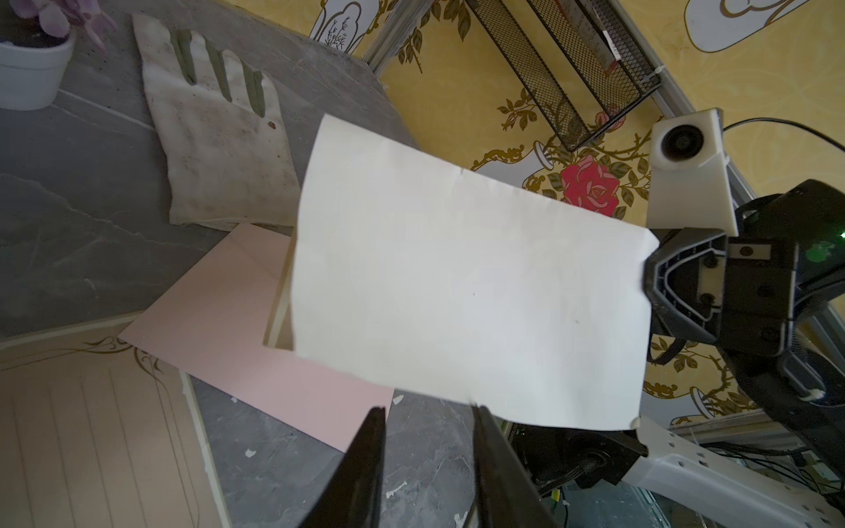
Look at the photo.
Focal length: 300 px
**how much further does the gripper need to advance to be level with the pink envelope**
It's 118 millimeters.

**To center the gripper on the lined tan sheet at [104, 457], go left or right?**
Confirmed: left.

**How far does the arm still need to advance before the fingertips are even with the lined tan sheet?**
Close to 40 millimeters.

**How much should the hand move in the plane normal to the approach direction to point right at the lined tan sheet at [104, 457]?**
It's 184 millimeters left and 85 millimeters down in the gripper's frame.

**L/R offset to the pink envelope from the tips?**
It comes to 174 millimeters left.

